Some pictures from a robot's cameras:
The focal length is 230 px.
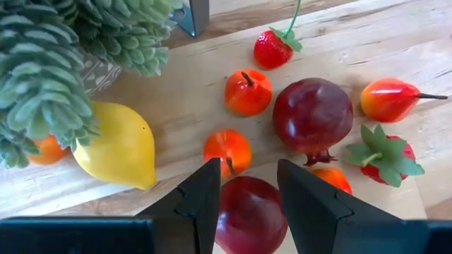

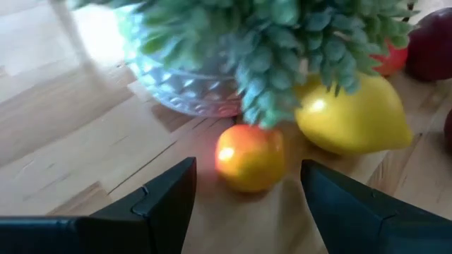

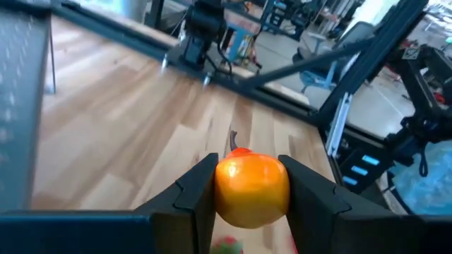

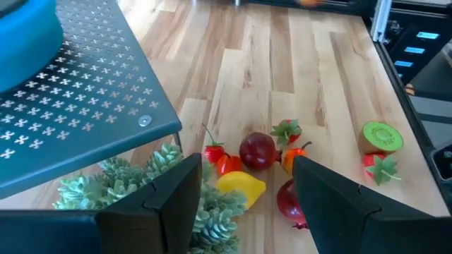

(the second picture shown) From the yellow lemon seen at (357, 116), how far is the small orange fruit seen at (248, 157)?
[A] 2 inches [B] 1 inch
[A] 2 inches
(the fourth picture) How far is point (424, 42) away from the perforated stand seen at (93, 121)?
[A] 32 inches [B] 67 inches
[A] 32 inches
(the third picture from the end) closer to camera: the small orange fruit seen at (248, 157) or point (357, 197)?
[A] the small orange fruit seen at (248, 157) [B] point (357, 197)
[B] point (357, 197)
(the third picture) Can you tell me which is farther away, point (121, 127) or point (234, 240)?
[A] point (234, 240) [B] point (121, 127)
[B] point (121, 127)
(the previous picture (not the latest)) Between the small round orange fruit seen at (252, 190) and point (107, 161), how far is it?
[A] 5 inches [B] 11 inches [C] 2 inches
[B] 11 inches
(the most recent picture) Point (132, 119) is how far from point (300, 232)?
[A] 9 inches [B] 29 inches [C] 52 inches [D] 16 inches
[A] 9 inches
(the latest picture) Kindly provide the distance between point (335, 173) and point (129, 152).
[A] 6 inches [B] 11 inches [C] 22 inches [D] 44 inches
[B] 11 inches
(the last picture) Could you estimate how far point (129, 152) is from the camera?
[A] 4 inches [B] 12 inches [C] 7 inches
[B] 12 inches
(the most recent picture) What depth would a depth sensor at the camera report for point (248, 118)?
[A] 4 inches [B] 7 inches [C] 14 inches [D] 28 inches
[C] 14 inches
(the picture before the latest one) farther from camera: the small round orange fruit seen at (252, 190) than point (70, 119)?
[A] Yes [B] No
[B] No
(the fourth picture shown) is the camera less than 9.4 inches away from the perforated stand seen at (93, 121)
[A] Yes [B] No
[A] Yes
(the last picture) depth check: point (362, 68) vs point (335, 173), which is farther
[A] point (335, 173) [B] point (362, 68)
[B] point (362, 68)
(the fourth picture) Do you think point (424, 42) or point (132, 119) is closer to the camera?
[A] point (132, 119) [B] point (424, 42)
[A] point (132, 119)
